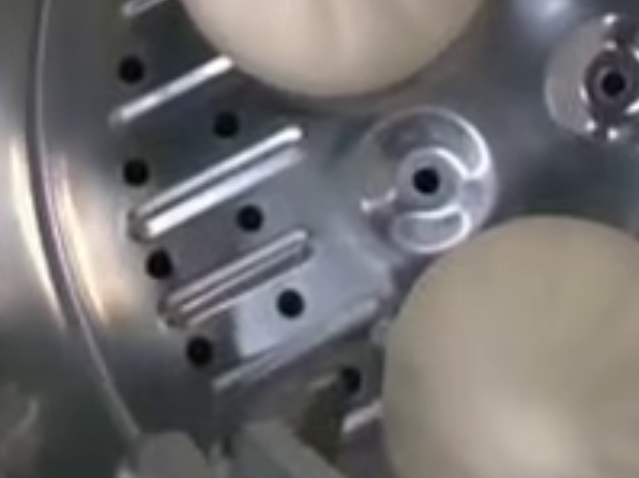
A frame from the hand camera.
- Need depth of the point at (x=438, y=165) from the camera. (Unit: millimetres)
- Somewhere near 255 mm.
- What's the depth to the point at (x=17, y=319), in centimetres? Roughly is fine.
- I'd say 25 cm.
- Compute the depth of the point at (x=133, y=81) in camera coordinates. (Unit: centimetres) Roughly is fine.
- 27 cm or so.
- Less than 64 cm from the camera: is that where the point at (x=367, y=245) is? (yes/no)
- yes
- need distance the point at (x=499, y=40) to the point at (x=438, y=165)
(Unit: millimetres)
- I get 34 mm.
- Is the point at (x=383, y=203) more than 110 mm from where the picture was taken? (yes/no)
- yes
